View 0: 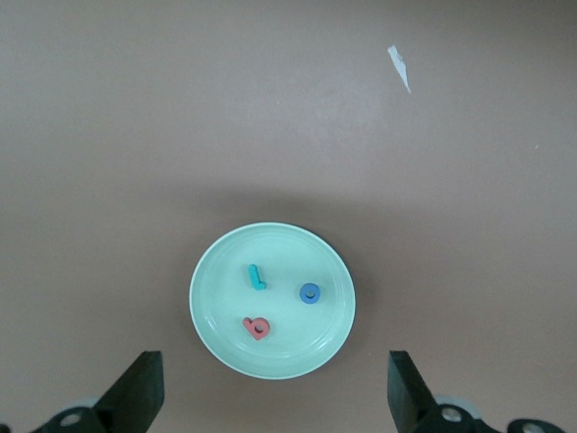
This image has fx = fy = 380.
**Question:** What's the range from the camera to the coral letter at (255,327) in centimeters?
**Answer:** 47.7

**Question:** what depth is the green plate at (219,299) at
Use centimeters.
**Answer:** 47.5

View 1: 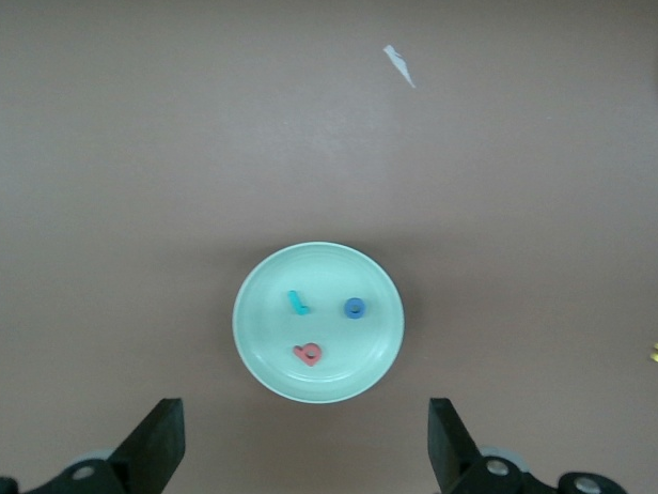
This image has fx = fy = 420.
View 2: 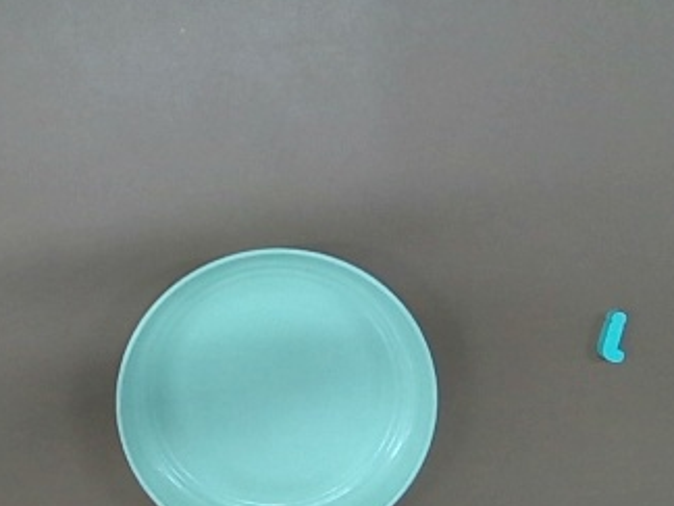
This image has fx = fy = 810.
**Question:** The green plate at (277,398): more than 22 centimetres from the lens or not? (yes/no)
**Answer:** Yes.

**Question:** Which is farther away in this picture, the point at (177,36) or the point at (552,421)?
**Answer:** point at (552,421)

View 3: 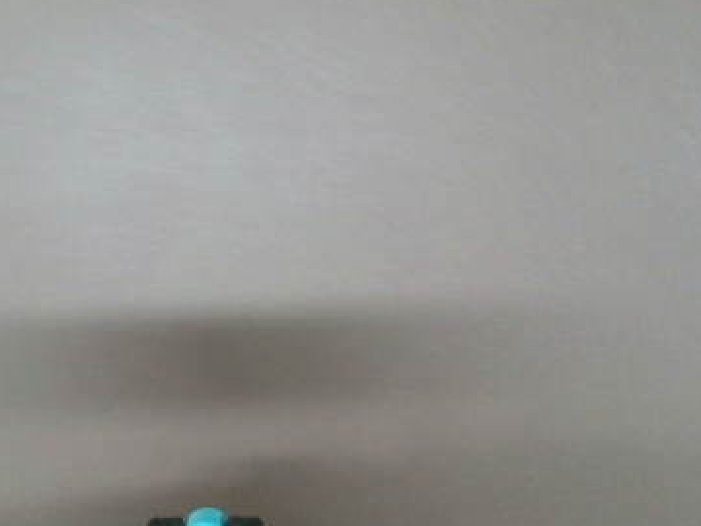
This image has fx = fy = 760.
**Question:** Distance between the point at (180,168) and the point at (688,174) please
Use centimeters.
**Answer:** 17.3

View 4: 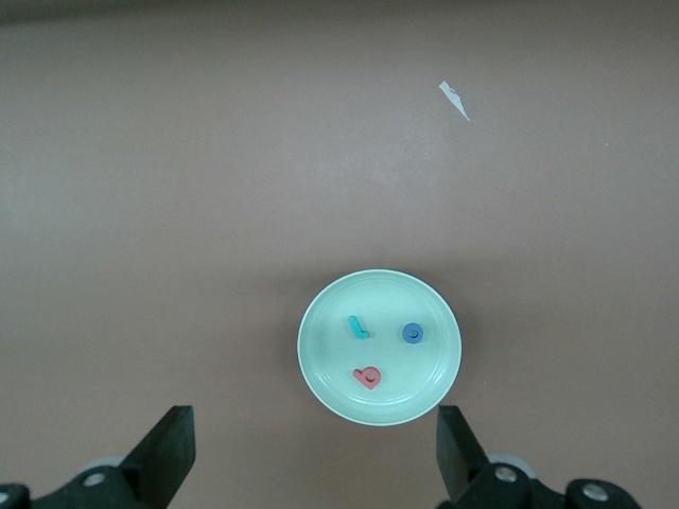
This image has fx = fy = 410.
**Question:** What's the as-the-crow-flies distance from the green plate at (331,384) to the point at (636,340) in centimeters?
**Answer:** 37.6

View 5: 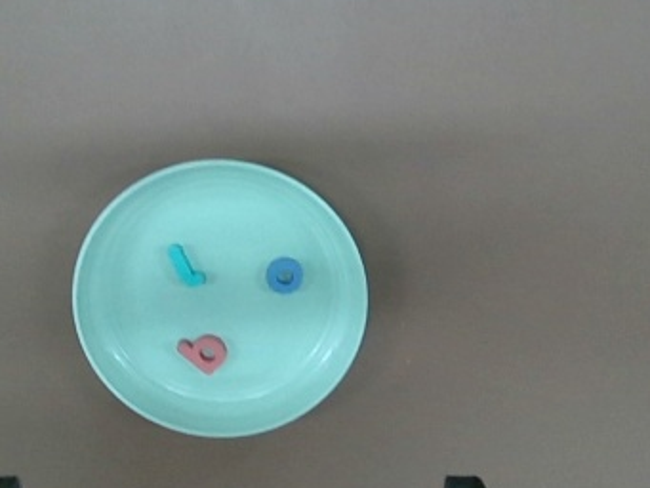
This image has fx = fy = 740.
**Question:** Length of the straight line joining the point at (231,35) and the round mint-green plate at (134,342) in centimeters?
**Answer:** 22.1

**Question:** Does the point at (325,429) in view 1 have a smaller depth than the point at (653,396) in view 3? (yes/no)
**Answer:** No.

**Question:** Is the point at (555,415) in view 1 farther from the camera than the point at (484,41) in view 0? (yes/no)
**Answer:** Yes.

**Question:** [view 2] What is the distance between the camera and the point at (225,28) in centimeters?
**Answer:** 48.0

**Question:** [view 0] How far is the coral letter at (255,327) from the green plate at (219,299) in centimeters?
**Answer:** 5.6

